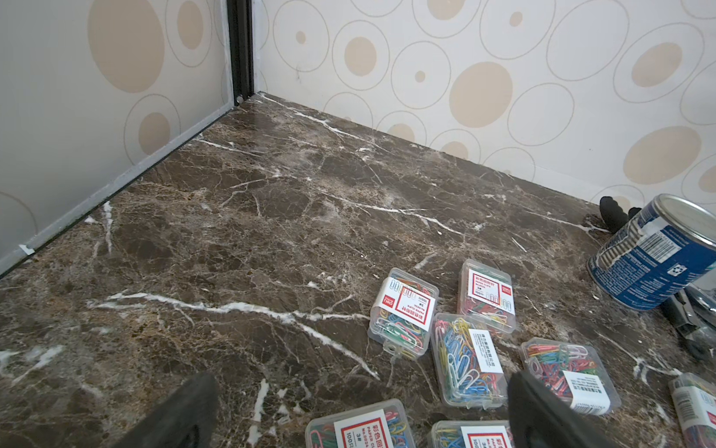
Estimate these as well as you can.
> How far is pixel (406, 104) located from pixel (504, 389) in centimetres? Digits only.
46
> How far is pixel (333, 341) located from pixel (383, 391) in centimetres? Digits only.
6
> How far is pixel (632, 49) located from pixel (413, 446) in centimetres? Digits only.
59
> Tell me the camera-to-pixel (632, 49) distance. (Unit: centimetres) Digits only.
44
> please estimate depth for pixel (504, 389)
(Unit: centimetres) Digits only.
24
